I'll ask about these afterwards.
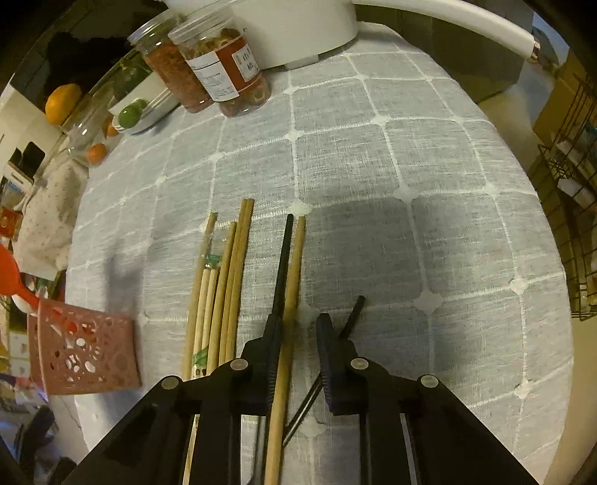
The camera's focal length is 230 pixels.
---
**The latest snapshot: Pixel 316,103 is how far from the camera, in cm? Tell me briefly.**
Its depth is about 17 cm.

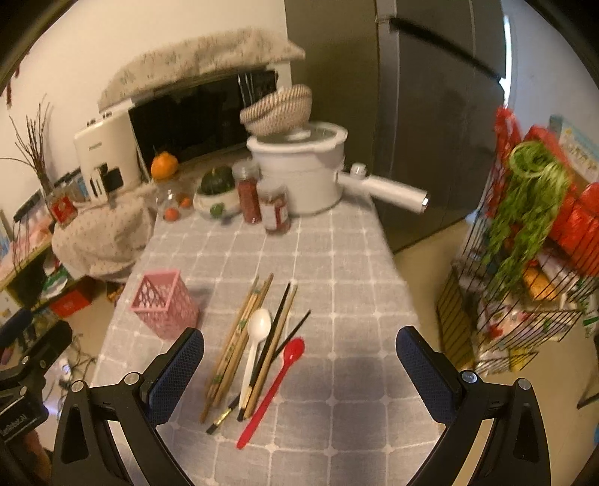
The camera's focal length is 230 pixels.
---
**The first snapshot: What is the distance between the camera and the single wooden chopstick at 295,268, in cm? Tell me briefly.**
I'd estimate 14 cm.

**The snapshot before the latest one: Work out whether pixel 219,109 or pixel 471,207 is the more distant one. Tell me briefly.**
Looks like pixel 219,109.

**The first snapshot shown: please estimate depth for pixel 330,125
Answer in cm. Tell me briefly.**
Around 16 cm.

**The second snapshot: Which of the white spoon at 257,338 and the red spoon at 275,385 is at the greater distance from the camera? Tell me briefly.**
The white spoon is the farther one.

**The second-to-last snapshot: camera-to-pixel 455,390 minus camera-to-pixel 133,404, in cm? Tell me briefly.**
My estimate is -5 cm.

